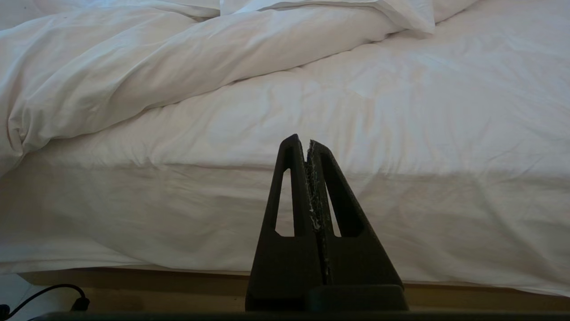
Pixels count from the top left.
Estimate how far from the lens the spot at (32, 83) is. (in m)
0.320 m
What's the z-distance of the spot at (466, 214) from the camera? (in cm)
39.2 cm
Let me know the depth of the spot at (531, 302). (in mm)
486 mm
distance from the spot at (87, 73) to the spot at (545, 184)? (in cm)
57.8 cm
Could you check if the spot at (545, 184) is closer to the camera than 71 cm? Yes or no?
Yes
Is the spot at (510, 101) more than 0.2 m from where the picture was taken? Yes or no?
Yes
